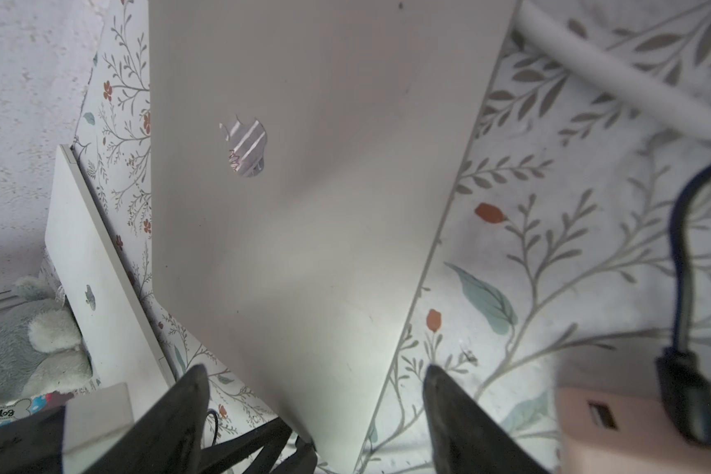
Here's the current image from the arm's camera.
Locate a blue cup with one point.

I can't answer that: there isn't a blue cup in the photo.

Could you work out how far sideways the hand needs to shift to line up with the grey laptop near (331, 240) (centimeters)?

Around 0.6 centimeters right.

